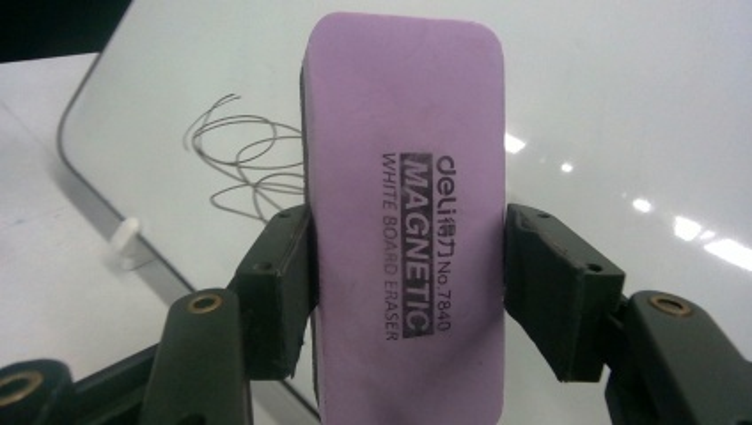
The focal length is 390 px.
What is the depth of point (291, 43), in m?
0.214
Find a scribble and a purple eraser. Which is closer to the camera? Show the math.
Scribble: at (254, 163), depth ≈ 20.8 cm
Purple eraser: at (403, 75), depth ≈ 8.5 cm
Comparison: 8.5 < 20.8
Closer to the camera: purple eraser
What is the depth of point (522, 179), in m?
0.160
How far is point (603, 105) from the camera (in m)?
0.154
